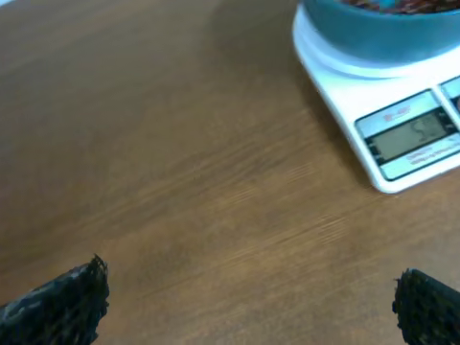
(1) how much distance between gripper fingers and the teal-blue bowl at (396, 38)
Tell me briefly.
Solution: The teal-blue bowl at (396, 38) is 18.3 centimeters away.
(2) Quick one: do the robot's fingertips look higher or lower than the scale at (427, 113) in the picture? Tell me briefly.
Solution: In the picture, the robot's fingertips appear lower than the scale at (427, 113).
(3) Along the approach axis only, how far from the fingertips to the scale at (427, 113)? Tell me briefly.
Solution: I'd say 16.7 centimeters.
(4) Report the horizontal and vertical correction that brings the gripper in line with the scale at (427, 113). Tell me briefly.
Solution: 13.3 centimeters right and 0.8 centimeters up should do it.
